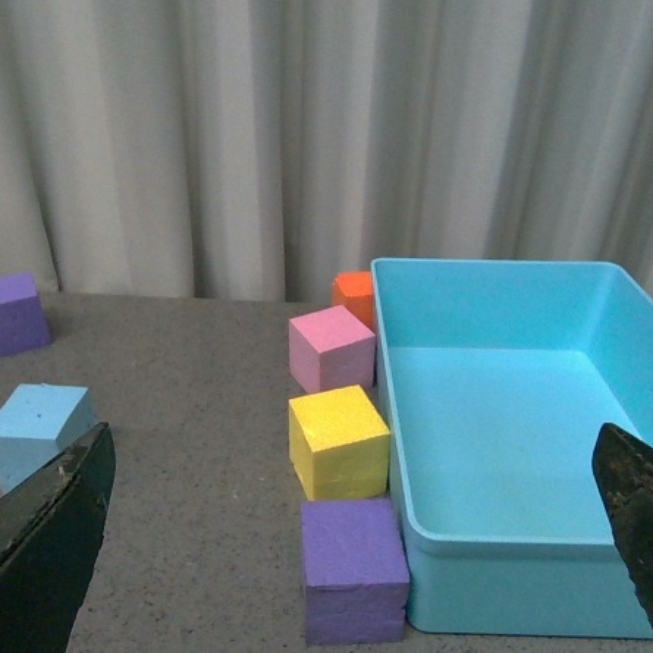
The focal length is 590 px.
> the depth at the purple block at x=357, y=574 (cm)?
33 cm
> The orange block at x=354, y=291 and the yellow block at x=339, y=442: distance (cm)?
22 cm
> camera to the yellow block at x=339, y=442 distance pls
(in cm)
41 cm
